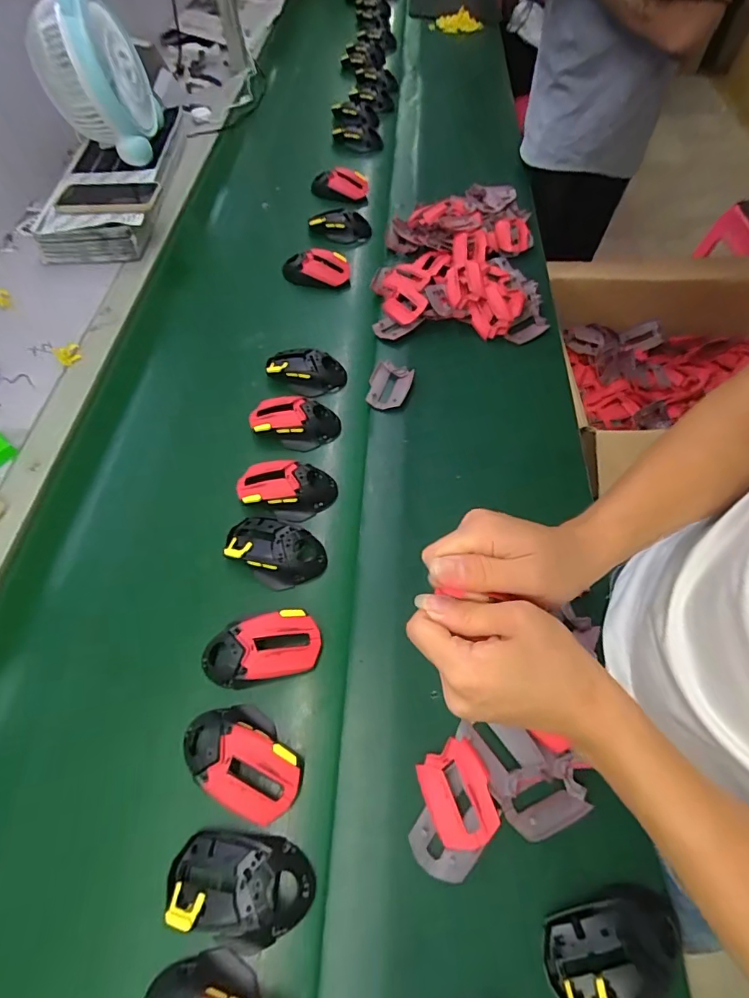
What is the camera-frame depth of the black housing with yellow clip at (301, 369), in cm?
72.0
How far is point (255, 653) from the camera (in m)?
0.49
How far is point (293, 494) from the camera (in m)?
0.59
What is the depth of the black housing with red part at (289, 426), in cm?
66.4
